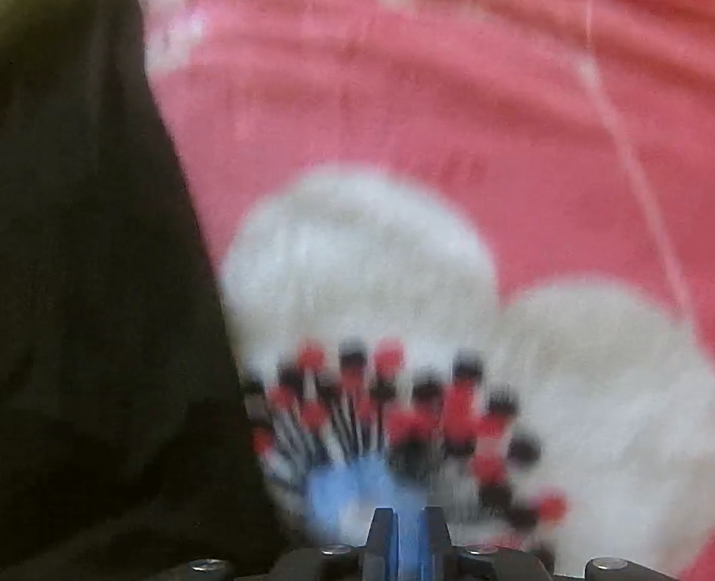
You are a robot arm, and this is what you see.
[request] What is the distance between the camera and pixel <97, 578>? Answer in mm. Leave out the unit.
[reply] 187
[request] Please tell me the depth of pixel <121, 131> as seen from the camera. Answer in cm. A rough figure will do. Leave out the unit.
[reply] 27
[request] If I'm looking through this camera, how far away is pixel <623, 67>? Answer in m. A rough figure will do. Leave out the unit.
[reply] 0.22
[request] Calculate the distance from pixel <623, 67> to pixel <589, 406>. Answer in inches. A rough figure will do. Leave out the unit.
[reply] 6
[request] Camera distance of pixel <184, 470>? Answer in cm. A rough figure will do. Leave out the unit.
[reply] 19
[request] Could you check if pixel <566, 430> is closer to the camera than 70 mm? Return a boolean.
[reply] False
